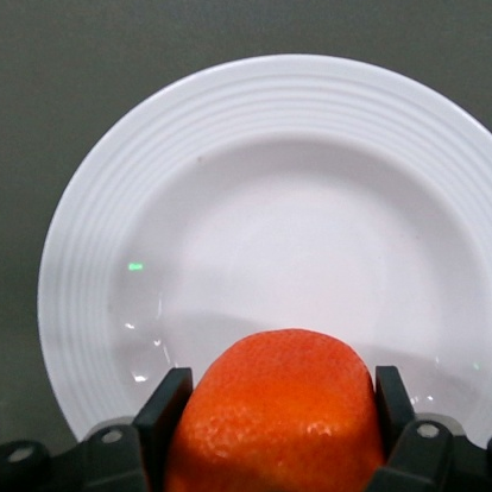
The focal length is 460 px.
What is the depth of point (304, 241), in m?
0.21
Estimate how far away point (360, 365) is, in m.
0.15
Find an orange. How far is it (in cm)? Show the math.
Location: (277, 423)
Opposite edges: (180, 421), (377, 421)
Span in the image = 377 - 180 = 197 px
Physical span ≈ 5.4 cm
Distance = focal length · physical span / span in the image = 460 · 5.4 / 197 = 12.6 cm
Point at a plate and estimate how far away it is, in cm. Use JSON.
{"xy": [316, 193], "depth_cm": 20.0}
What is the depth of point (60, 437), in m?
0.24
